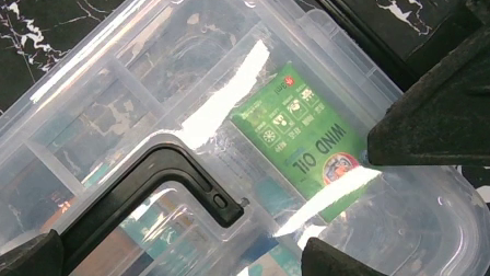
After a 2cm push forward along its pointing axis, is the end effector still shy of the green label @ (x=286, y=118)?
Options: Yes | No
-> Yes
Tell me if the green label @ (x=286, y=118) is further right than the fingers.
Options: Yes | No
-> Yes
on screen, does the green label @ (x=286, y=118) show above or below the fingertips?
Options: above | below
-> above
